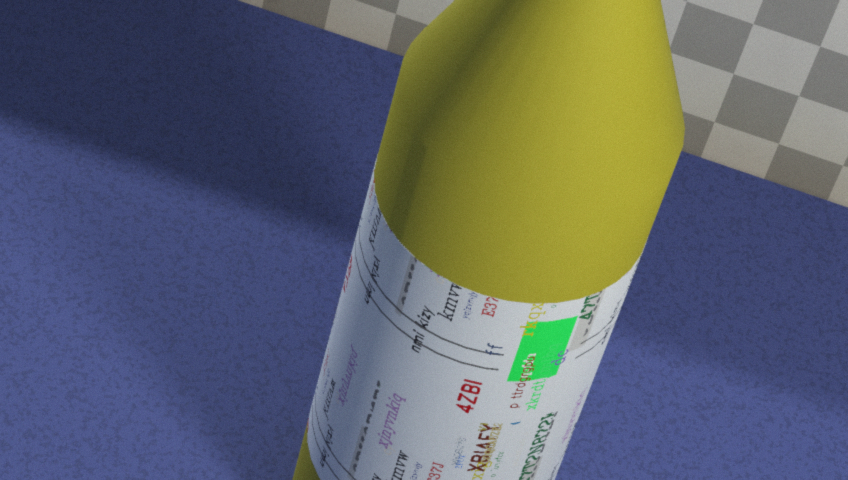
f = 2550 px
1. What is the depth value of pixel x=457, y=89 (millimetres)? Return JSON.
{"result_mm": 635}
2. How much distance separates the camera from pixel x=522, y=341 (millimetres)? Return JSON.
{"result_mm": 673}
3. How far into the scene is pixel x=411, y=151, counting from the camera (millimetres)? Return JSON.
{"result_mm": 649}
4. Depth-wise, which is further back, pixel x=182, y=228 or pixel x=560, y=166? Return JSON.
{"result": "pixel x=182, y=228"}
